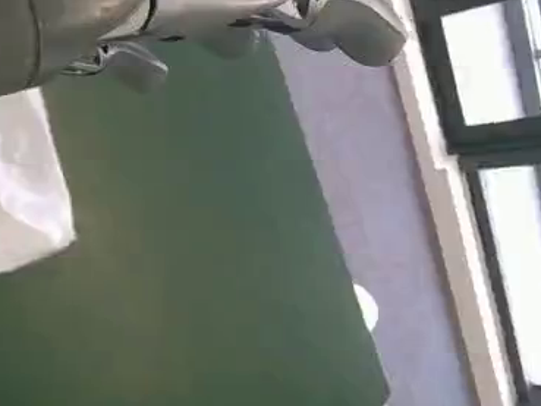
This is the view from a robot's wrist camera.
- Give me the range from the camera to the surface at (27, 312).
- ~0.37 m
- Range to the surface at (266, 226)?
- ~0.60 m
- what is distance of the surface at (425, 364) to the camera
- ~2.44 m
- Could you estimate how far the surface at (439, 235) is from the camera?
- ~2.63 m
